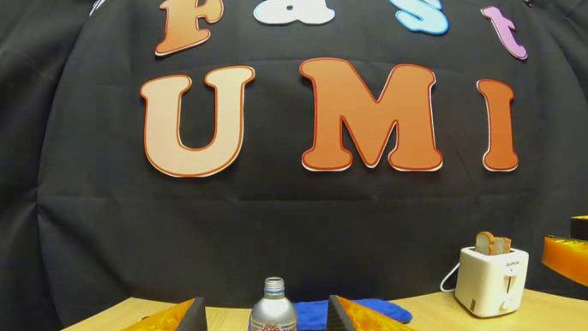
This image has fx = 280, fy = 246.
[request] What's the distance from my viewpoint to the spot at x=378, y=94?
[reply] From where the picture was taken, the spot at x=378, y=94 is about 66.9 centimetres away.
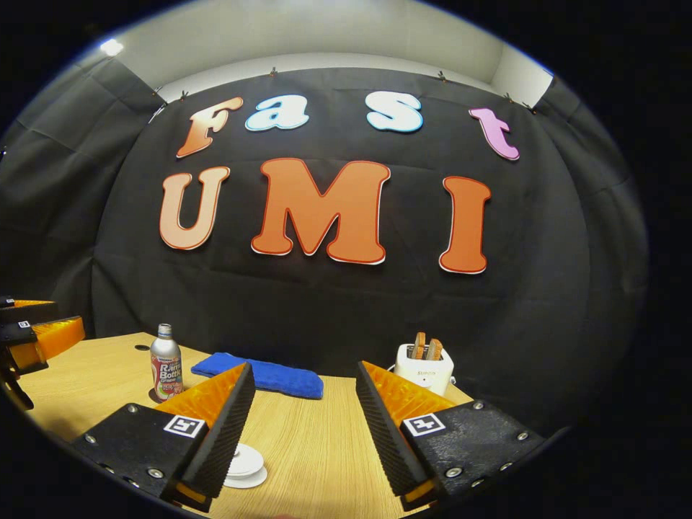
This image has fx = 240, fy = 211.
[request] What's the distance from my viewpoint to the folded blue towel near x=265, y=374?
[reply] From where the picture was taken, the folded blue towel near x=265, y=374 is about 52.4 centimetres away.
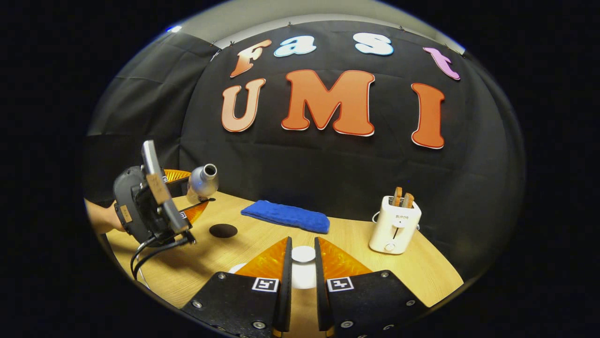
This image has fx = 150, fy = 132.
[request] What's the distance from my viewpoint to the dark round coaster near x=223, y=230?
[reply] From where the picture was taken, the dark round coaster near x=223, y=230 is about 41.1 centimetres away.
